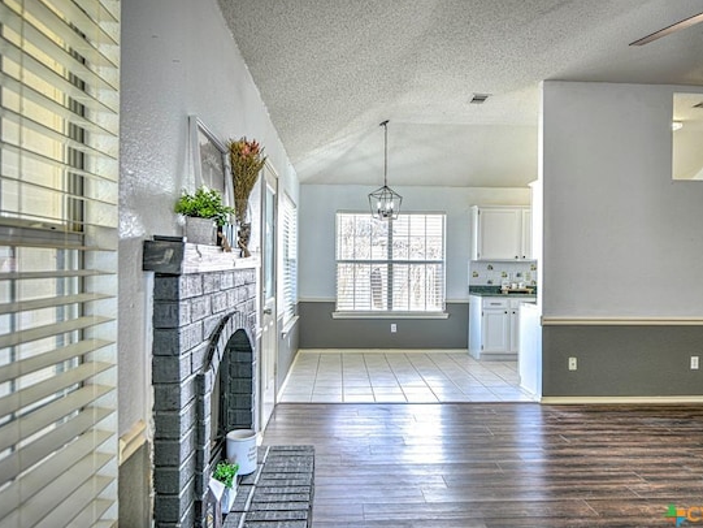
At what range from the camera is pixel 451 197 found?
7.85m

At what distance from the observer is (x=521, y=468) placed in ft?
10.7

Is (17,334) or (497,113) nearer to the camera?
(17,334)

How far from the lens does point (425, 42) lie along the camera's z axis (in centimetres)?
366

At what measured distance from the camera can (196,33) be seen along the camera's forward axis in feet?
7.03

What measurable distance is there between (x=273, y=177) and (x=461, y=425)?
2.73 meters

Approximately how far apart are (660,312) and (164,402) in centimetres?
493

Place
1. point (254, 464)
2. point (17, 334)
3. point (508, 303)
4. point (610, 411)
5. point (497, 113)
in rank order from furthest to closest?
point (508, 303), point (497, 113), point (610, 411), point (254, 464), point (17, 334)

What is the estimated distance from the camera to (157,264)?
1.54 meters

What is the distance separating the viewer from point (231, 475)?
2.32 meters

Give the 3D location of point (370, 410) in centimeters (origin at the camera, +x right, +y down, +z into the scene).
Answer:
(18, 135, 458)

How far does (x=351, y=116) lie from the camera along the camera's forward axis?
5.03 m

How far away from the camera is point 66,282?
112 centimetres

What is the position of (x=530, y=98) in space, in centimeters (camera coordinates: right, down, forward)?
(189, -175, 521)

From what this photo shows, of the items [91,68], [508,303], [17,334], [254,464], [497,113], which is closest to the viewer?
[17,334]

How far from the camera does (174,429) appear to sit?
1.61 metres

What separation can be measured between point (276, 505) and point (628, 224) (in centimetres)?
426

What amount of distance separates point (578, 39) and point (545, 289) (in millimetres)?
2218

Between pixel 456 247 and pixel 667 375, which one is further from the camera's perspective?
pixel 456 247

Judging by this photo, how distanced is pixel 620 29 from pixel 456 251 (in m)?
4.42

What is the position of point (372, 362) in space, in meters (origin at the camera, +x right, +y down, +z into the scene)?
(0.29, 1.36, 6.90)

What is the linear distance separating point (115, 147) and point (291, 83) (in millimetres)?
2778

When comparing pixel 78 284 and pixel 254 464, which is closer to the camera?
pixel 78 284
